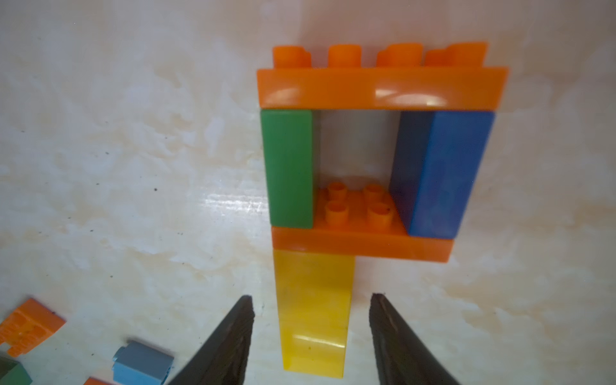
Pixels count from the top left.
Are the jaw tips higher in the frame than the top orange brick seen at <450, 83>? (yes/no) no
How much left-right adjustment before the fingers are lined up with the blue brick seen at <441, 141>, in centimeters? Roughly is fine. 4 to the right
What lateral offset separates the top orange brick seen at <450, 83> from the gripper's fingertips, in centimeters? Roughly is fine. 4 to the right
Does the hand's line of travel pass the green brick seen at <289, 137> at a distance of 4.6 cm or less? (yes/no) no
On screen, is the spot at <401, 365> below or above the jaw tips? below
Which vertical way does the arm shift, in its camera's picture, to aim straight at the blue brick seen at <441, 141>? up
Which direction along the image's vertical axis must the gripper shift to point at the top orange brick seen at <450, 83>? up
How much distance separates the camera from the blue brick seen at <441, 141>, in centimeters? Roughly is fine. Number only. 6
